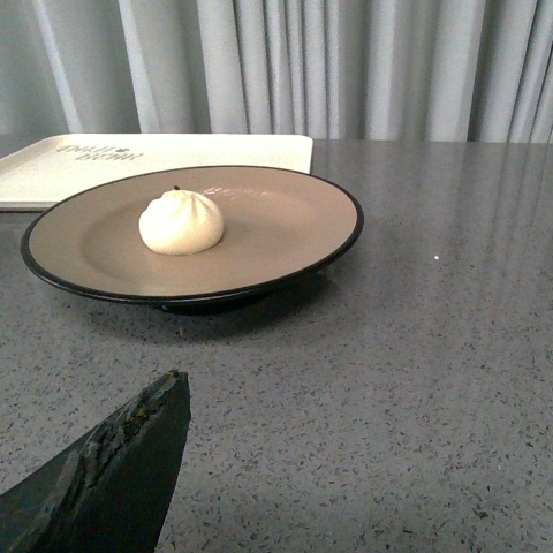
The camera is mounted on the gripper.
Moving forward 160 mm along where it's aimed, does the hand stay short of the wide shallow taupe-brown plate @ column 292, row 221? yes
which way to nudge the arm for the wide shallow taupe-brown plate @ column 292, row 221, left or right
Tell me briefly. Going by the photo, left.
